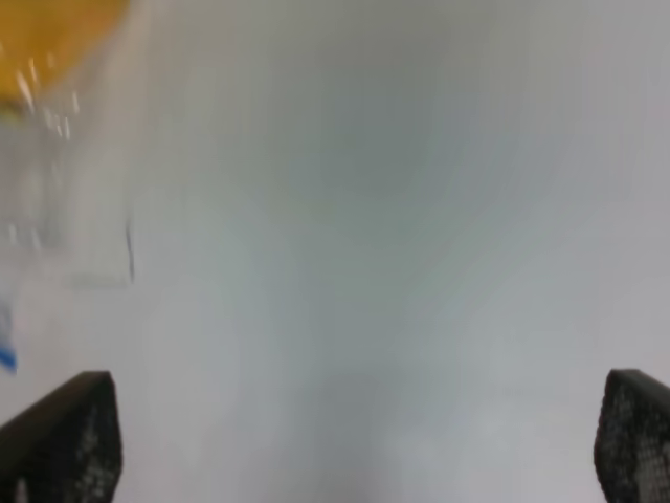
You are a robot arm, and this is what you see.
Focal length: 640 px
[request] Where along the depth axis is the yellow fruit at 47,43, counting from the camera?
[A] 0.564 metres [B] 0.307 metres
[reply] B
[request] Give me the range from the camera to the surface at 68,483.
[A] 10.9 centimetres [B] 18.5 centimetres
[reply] A
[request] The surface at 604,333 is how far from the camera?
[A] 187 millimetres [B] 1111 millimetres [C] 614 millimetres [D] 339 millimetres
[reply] D
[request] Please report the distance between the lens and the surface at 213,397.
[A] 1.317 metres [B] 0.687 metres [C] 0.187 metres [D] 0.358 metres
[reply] D
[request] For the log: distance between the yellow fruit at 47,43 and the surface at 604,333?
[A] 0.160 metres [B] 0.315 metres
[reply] B
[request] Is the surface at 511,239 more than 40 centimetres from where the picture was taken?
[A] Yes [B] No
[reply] B
